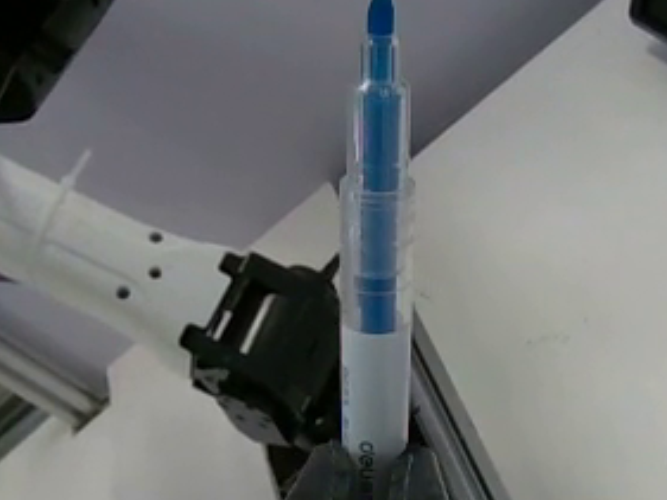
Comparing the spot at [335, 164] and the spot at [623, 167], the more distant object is the spot at [335, 164].
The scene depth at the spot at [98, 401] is 33.2 inches.
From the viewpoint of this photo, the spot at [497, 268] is 24.2 inches away.
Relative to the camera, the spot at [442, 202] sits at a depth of 27.7 inches.
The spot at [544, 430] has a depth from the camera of 19.8 inches.
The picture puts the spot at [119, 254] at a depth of 19.6 inches.
